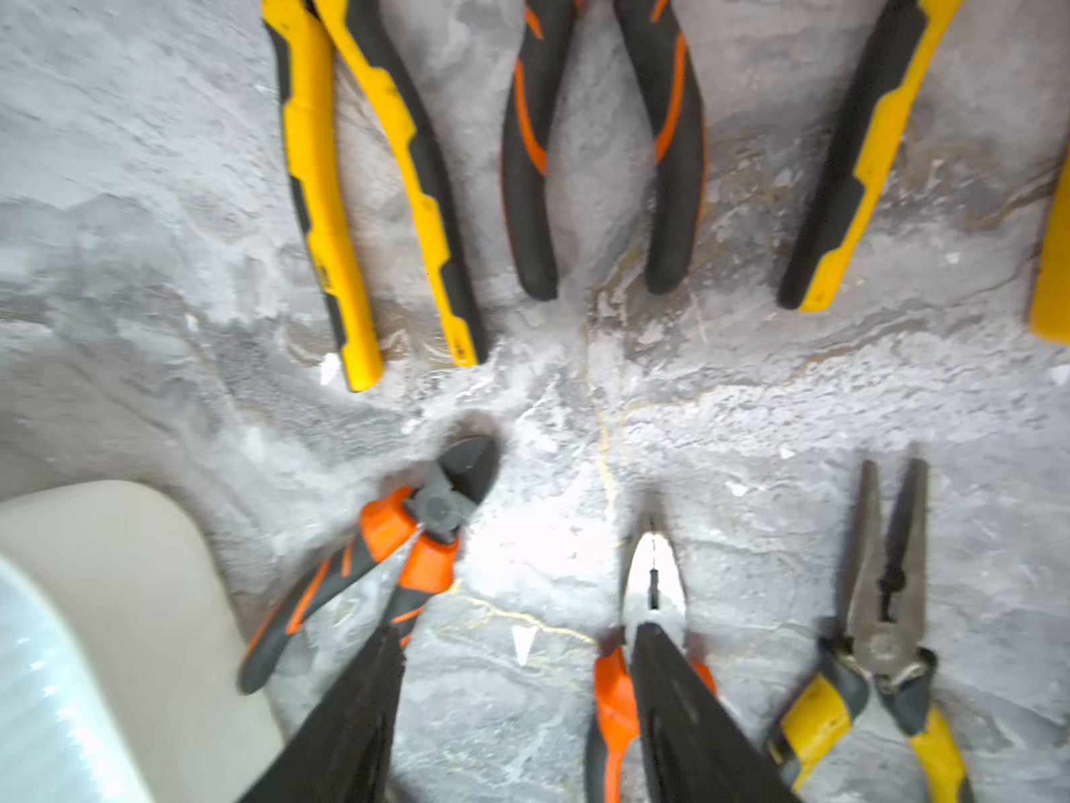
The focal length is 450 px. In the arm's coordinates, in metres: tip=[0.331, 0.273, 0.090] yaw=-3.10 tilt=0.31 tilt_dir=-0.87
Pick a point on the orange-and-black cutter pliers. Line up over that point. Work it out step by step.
Orange-and-black cutter pliers: pixel (433, 508)
Where the gripper would land: (566, 493)
Gap right in the picture ~ -0.048 m
Gap up in the picture ~ -0.004 m
Picture right, in the arm's axes = (cos(yaw), sin(yaw)) = (cos(-3.10), sin(-3.10)) = (-0.999, -0.042)
Picture up, in the arm's axes = (-sin(yaw), cos(yaw)) = (0.042, -0.999)
Move = gap right * picture right + gap up * picture up = -0.048 * (-0.999, -0.042) + (-0.004) * (0.042, -0.999) = (0.048, 0.006) m
Target = tip + move = (0.331, 0.273) + (0.048, 0.006) = (0.379, 0.279) m
Length of the move = sqrt(0.048**2 + 0.006**2) = 0.048 m
Lined up before moving (within 0.02 m)? 0.048 >= 0.02, so no
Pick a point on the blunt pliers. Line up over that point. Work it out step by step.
Blunt pliers: pixel (313, 29)
Where the gripper would land: (566, 493)
Gap right in the picture ~ -0.079 m
Gap up in the picture ~ 0.142 m
Picture right, in the arm's axes = (cos(yaw), sin(yaw)) = (cos(-3.10), sin(-3.10)) = (-0.999, -0.042)
Picture up, in the arm's axes = (-sin(yaw), cos(yaw)) = (0.042, -0.999)
Move = gap right * picture right + gap up * picture up = -0.079 * (-0.999, -0.042) + 0.142 * (0.042, -0.999) = (0.085, -0.139) m
Target = tip + move = (0.331, 0.273) + (0.085, -0.139) = (0.416, 0.134) m
Length of the move = sqrt(0.085**2 + (-0.139)**2) = 0.163 m
Lined up before moving (within 0.02 m)? 0.163 >= 0.02, so no
